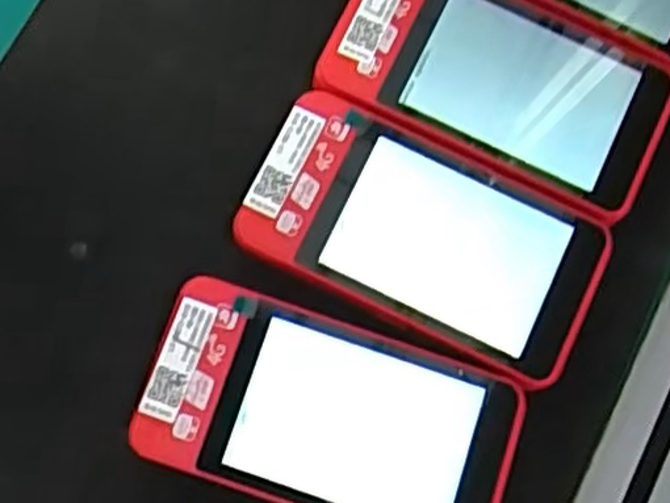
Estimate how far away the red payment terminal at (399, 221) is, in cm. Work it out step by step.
Edges: (265, 157), (586, 318)
Actual span ≈ 12.3 cm
Apparent span = sqrt((586 - 265)^2 + (318 - 157)^2) = 359 px
Focal length ≈ 880 px
Depth = focal length * actual span / apparent span = 880 * 12.3 / 359 = 30.2 cm
